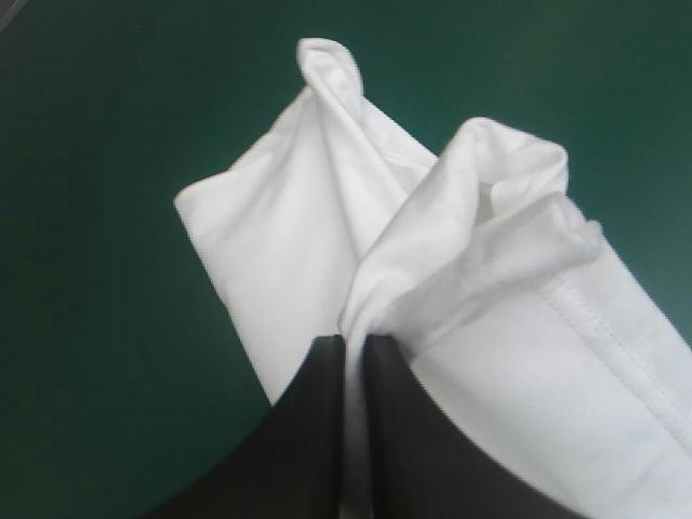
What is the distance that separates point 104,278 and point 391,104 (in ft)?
0.75

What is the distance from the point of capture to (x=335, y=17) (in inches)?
14.45

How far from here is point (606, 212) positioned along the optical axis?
259 mm

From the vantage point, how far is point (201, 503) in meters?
0.06

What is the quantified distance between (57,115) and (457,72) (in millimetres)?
329

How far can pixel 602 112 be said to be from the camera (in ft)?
0.90

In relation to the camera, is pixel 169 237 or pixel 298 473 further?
pixel 169 237

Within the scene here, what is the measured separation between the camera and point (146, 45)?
430mm

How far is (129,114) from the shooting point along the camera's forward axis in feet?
1.35

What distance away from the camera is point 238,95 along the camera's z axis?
0.38 metres

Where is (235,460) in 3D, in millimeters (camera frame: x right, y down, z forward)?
(-15, 31, 73)

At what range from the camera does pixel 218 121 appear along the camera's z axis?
14.72 inches

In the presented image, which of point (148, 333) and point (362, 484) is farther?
point (148, 333)

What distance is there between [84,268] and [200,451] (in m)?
0.16

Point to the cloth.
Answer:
[293, 250]

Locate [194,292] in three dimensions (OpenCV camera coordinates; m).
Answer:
(-0.095, 0.037, 0.338)

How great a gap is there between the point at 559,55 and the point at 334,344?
0.816ft
